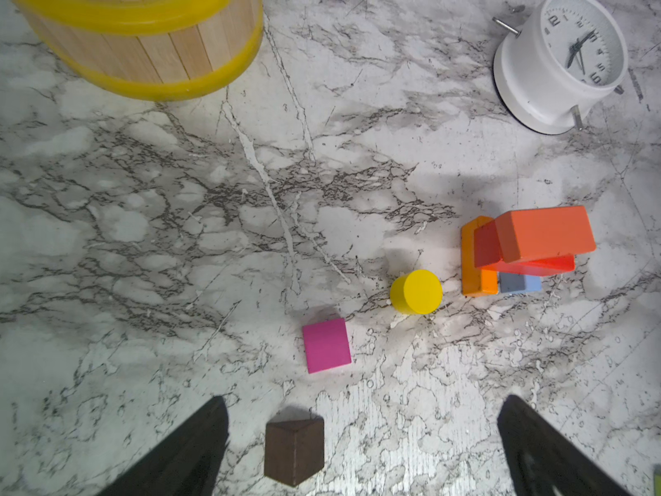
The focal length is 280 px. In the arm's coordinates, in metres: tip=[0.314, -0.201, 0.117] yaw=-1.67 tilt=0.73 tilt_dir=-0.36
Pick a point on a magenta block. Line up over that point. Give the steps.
Magenta block: at (326, 345)
Going straight down, the gripper lands at: (327, 370)
Offset right in the image ≈ -0.001 m
Offset up in the image ≈ 0.015 m
Image right, in the arm's axes = (cos(yaw), sin(yaw)) = (cos(-1.67), sin(-1.67)) = (-0.099, -0.995)
Image up, in the arm's axes = (-sin(yaw), cos(yaw)) = (0.995, -0.099)
Move = offset right · image right + offset up · image up = -0.001 · (-0.099, -0.995) + 0.015 · (0.995, -0.099) = (0.015, 0.000) m
Target = tip + move = (0.314, -0.201) + (0.015, 0.000) = (0.329, -0.201) m
Distance to move = √(0.015² + 0.000²) = 0.015 m
Lined up before moving (within 0.02 m)? 0.015 < 0.02, so yes
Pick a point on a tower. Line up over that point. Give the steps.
Tower: at (543, 234)
Going straight down, the gripper lands at: (327, 370)
Offset right in the image ≈ 0.126 m
Offset up in the image ≈ 0.079 m
Image right, in the arm's axes = (cos(yaw), sin(yaw)) = (cos(-1.67), sin(-1.67)) = (-0.099, -0.995)
Image up, in the arm's axes = (-sin(yaw), cos(yaw)) = (0.995, -0.099)
Move = offset right · image right + offset up · image up = 0.126 · (-0.099, -0.995) + 0.079 · (0.995, -0.099) = (0.066, -0.133) m
Target = tip + move = (0.314, -0.201) + (0.066, -0.133) = (0.380, -0.334) m
Distance to move = √(0.066² + (-0.133)²) = 0.148 m
Lined up before moving (within 0.02 m)? 0.148 ≥ 0.02, so no
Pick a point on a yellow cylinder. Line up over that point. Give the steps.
Yellow cylinder: at (417, 292)
Going straight down, the gripper lands at: (327, 370)
Offset right in the image ≈ 0.060 m
Offset up in the image ≈ 0.049 m
Image right, in the arm's axes = (cos(yaw), sin(yaw)) = (cos(-1.67), sin(-1.67)) = (-0.099, -0.995)
Image up, in the arm's axes = (-sin(yaw), cos(yaw)) = (0.995, -0.099)
Move = offset right · image right + offset up · image up = 0.060 · (-0.099, -0.995) + 0.049 · (0.995, -0.099) = (0.043, -0.065) m
Target = tip + move = (0.314, -0.201) + (0.043, -0.065) = (0.357, -0.266) m
Distance to move = √(0.043² + (-0.065)²) = 0.078 m
Lined up before moving (within 0.02 m)? 0.078 ≥ 0.02, so no
